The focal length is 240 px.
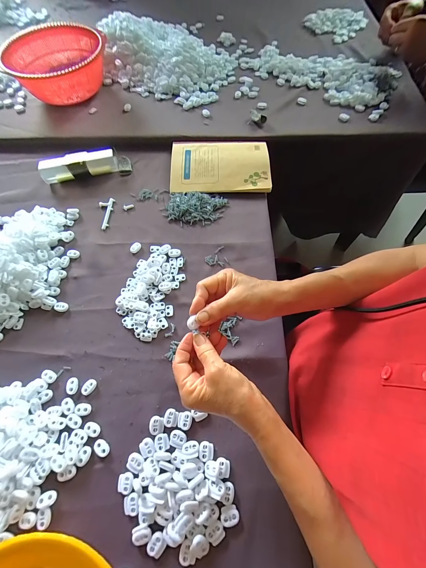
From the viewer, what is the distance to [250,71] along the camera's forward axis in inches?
26.21

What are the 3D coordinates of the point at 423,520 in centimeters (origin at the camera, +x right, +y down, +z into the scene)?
(13.4, 15.1, 15.3)

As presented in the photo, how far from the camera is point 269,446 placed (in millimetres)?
229

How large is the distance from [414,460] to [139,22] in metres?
1.084

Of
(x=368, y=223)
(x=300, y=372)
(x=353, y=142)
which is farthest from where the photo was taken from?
(x=368, y=223)

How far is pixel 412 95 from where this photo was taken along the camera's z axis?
0.604 m

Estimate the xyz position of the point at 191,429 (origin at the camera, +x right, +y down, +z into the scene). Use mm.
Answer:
(-30, 198, 328)

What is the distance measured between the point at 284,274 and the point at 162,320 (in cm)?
69.3

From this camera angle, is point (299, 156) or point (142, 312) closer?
point (142, 312)

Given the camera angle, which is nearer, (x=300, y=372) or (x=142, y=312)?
(x=300, y=372)

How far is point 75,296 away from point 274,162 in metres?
0.529

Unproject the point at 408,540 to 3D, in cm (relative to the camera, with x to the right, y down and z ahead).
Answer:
(12.9, 16.9, 15.8)

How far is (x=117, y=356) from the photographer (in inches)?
14.59

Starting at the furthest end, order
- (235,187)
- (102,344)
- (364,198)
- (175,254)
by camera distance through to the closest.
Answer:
(364,198) > (235,187) > (175,254) > (102,344)

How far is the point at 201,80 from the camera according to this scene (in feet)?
2.119

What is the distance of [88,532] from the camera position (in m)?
0.293

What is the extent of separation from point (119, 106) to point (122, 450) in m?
0.753

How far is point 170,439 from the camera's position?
32.2 centimetres

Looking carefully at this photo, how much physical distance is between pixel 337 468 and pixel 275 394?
11.3cm

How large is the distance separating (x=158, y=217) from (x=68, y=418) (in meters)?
0.367

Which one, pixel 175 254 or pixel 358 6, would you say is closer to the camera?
pixel 175 254

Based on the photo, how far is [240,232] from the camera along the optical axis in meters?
0.463

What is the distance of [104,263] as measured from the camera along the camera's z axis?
1.445ft
